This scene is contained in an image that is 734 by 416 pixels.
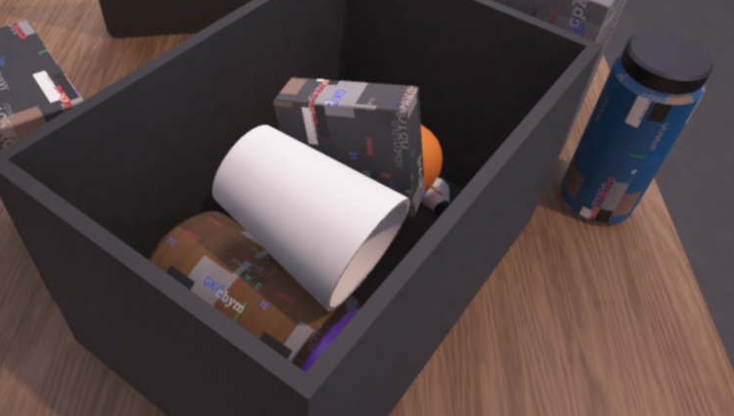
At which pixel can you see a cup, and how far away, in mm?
[309, 211], 328 mm

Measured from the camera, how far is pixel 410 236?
1.680 ft

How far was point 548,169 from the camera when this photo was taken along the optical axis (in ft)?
1.58

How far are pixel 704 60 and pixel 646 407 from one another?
238 mm

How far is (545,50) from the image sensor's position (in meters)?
0.43

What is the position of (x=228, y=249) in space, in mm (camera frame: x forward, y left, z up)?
(385, 83, -25)

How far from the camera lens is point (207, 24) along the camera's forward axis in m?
0.67

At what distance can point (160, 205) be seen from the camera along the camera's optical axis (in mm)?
426

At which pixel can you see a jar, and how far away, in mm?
[635,124], 459 mm

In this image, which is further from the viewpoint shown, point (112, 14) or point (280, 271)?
point (112, 14)

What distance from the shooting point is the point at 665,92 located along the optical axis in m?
0.44

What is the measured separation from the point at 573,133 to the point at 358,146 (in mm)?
315

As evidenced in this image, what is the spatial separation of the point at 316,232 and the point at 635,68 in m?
0.26

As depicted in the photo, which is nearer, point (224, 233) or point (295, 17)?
point (224, 233)

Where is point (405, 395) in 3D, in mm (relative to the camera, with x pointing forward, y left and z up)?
(425, -25, -124)

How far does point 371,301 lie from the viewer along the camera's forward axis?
0.885ft

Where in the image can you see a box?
(360, 128)

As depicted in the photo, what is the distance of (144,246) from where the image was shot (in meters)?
0.43

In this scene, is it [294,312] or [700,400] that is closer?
[294,312]

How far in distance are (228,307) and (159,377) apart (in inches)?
2.10
